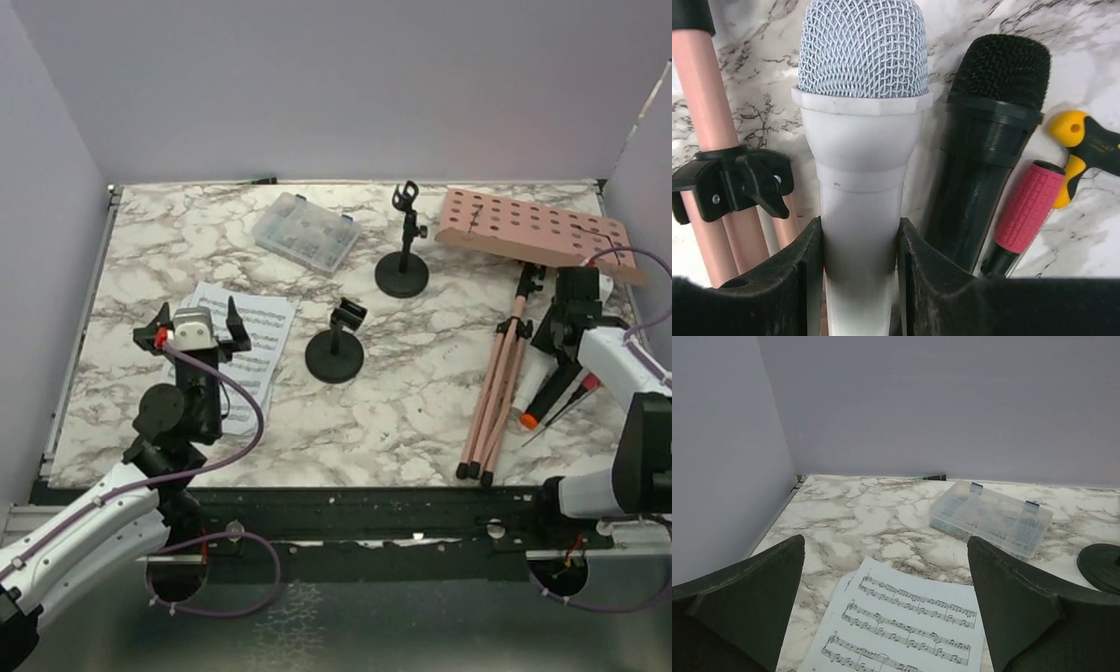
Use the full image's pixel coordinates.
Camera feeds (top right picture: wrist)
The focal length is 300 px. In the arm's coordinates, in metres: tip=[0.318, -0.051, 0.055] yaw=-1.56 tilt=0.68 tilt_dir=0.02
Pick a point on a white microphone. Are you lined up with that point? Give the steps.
White microphone: at (862, 115)
Where the gripper would land if it went straight down: (866, 225)
Error right in the image ≈ 0.003 m
Error up in the image ≈ 0.051 m
Image right, in the arm's axes = (cos(yaw), sin(yaw)) = (cos(-1.56), sin(-1.56)) = (0.011, -1.000)
Image up, in the arm's axes = (-sin(yaw), cos(yaw)) = (1.000, 0.011)
Move = error right × image right + error up × image up = 0.003 × (0.011, -1.000) + 0.051 × (1.000, 0.011) = (0.051, -0.002) m
New position = tip + move = (0.318, -0.051) + (0.051, -0.002) = (0.369, -0.053) m
Length of the move = √(0.051² + (-0.002)²) = 0.051 m
Lined up (within 0.02 m)? 0.051 ≥ 0.02, so no
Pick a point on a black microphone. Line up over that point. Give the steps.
Black microphone: at (991, 138)
Where the gripper would land if it went straight down: (866, 225)
Error right in the image ≈ 0.059 m
Error up in the image ≈ 0.041 m
Image right, in the arm's axes = (cos(yaw), sin(yaw)) = (cos(-1.56), sin(-1.56)) = (0.011, -1.000)
Image up, in the arm's axes = (-sin(yaw), cos(yaw)) = (1.000, 0.011)
Move = error right × image right + error up × image up = 0.059 × (0.011, -1.000) + 0.041 × (1.000, 0.011) = (0.042, -0.059) m
New position = tip + move = (0.318, -0.051) + (0.042, -0.059) = (0.360, -0.110) m
Length of the move = √(0.042² + (-0.059)²) = 0.072 m
Lined up before moving (within 0.02 m)? 0.072 ≥ 0.02, so no
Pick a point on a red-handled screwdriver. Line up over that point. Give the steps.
Red-handled screwdriver: at (1028, 206)
Where the gripper would land if it went straight down: (866, 225)
Error right in the image ≈ 0.092 m
Error up in the image ≈ 0.001 m
Image right, in the arm's axes = (cos(yaw), sin(yaw)) = (cos(-1.56), sin(-1.56)) = (0.011, -1.000)
Image up, in the arm's axes = (-sin(yaw), cos(yaw)) = (1.000, 0.011)
Move = error right × image right + error up × image up = 0.092 × (0.011, -1.000) + 0.001 × (1.000, 0.011) = (0.002, -0.092) m
New position = tip + move = (0.318, -0.051) + (0.002, -0.092) = (0.320, -0.143) m
Length of the move = √(0.002² + (-0.092)²) = 0.092 m
Lined up before moving (within 0.02 m)? 0.092 ≥ 0.02, so no
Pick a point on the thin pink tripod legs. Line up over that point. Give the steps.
Thin pink tripod legs: at (699, 115)
Where the gripper would land if it went straight down: (866, 225)
Error right in the image ≈ -0.078 m
Error up in the image ≈ 0.056 m
Image right, in the arm's axes = (cos(yaw), sin(yaw)) = (cos(-1.56), sin(-1.56)) = (0.011, -1.000)
Image up, in the arm's axes = (-sin(yaw), cos(yaw)) = (1.000, 0.011)
Move = error right × image right + error up × image up = -0.078 × (0.011, -1.000) + 0.056 × (1.000, 0.011) = (0.055, 0.079) m
New position = tip + move = (0.318, -0.051) + (0.055, 0.079) = (0.373, 0.028) m
Length of the move = √(0.055² + 0.079²) = 0.096 m
Lined up before moving (within 0.02 m)? 0.096 ≥ 0.02, so no
